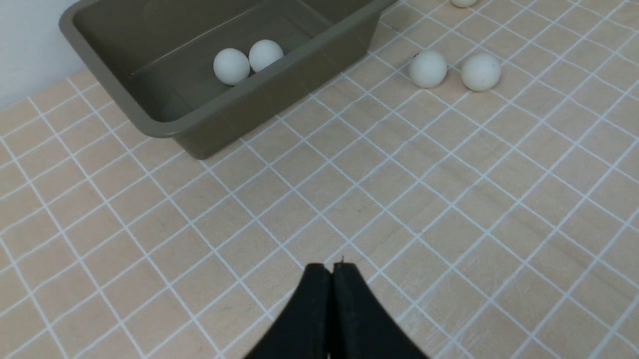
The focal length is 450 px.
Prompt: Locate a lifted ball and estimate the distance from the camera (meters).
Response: I can't answer that: there isn't a lifted ball in the photo.

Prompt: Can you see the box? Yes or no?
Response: yes

